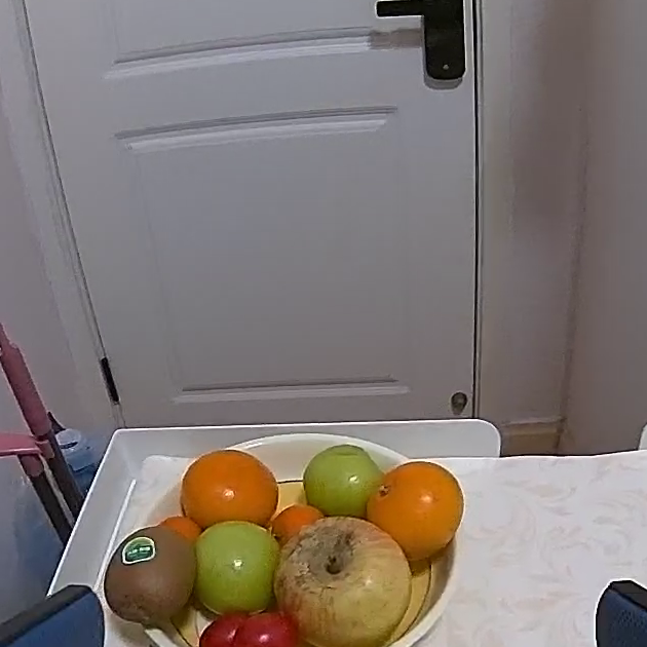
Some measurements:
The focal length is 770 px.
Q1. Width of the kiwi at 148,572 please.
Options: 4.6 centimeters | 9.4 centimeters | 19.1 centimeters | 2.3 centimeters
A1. 4.6 centimeters

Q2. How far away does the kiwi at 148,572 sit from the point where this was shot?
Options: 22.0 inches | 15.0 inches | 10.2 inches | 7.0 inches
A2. 15.0 inches

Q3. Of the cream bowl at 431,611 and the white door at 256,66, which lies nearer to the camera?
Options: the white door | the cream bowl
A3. the cream bowl

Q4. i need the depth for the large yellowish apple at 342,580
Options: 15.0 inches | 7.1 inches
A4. 15.0 inches

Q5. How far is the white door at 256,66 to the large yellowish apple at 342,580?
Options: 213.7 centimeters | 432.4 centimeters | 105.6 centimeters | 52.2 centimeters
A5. 105.6 centimeters

